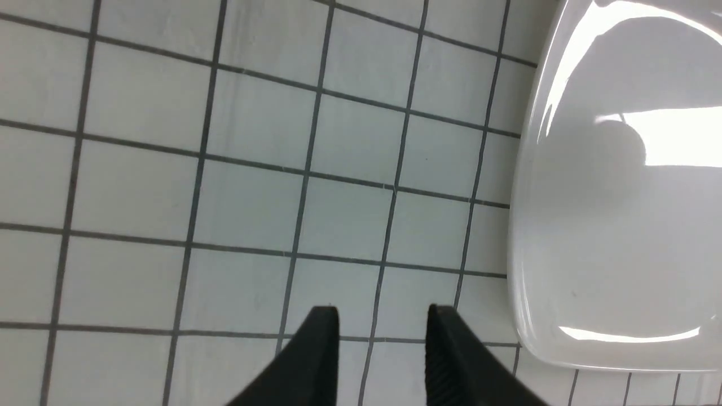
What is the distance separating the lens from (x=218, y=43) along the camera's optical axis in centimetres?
22.4

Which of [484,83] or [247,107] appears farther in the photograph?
[484,83]

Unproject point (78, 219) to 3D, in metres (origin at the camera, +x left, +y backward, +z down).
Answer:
(0.117, -0.210, 0.004)

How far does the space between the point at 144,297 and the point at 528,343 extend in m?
0.200

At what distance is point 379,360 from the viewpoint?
0.267 meters

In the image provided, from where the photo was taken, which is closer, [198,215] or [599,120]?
[198,215]

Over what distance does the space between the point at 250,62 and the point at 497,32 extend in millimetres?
135

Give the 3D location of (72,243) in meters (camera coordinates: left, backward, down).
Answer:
(0.119, -0.210, 0.014)

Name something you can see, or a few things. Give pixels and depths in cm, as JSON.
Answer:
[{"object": "white-black tablecloth", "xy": [253, 215], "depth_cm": 23.6}]

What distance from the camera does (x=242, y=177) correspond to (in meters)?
0.233

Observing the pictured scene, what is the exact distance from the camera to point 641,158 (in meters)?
0.308

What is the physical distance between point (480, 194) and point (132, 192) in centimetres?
17.5

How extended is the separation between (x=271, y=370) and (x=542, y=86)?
9.44 inches

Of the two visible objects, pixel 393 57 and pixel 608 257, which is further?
pixel 608 257

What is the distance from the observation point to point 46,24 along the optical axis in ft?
0.655

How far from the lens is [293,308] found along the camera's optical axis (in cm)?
24.7

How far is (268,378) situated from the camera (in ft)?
0.275

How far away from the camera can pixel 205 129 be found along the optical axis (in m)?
0.225
